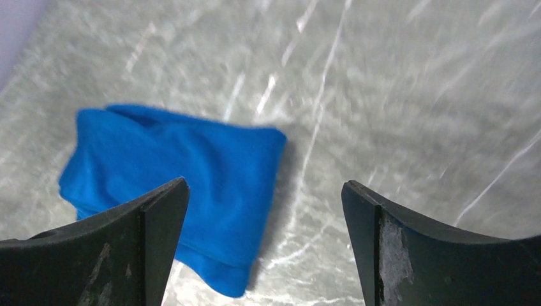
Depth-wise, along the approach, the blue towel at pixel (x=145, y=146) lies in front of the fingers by 0.14 m.
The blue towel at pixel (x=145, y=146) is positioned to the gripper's left.
